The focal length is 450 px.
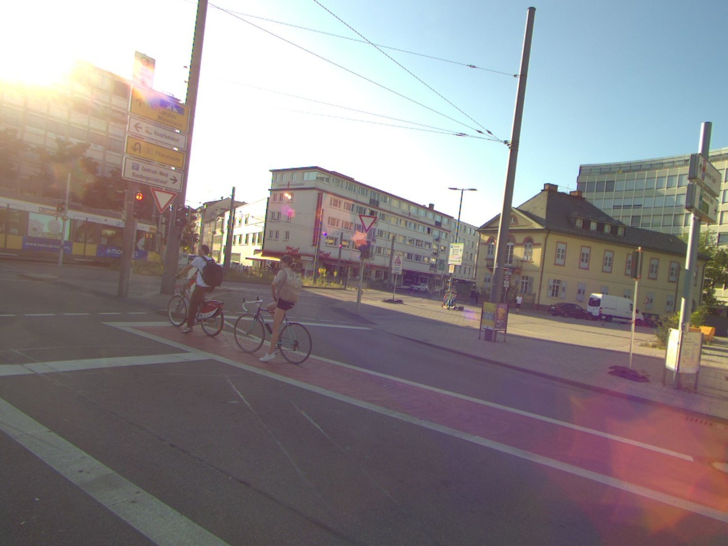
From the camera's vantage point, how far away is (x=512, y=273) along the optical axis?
5224 cm

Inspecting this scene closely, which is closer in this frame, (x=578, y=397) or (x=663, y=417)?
(x=663, y=417)

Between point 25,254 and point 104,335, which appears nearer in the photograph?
point 104,335

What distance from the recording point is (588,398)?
8020 mm

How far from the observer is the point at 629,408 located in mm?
7524

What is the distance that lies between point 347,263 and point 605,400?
63626 mm

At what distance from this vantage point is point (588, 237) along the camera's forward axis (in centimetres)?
5037

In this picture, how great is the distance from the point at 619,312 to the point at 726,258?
2773 cm

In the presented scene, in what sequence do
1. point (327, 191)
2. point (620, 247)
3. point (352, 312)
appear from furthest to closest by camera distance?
1. point (327, 191)
2. point (620, 247)
3. point (352, 312)

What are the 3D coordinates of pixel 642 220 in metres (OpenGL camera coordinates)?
(49.53, 8.95, -76.95)

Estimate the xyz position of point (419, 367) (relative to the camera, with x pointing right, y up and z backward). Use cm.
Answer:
(113, -183, -894)

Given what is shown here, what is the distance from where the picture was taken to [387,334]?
14.1 m

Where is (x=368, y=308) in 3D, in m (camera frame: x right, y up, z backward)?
(0.26, -1.83, -24.23)

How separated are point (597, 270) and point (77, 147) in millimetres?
56363

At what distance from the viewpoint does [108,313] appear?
10.7m

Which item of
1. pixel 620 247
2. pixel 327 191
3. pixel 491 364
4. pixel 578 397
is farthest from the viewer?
pixel 327 191

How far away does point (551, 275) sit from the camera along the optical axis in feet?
163

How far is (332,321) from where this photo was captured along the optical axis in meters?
15.8

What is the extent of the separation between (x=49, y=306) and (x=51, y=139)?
47.2 m

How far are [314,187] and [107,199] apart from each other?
2710 cm

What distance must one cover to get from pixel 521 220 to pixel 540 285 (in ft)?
25.7

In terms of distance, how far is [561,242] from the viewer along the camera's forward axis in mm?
50002

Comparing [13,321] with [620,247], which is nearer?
[13,321]
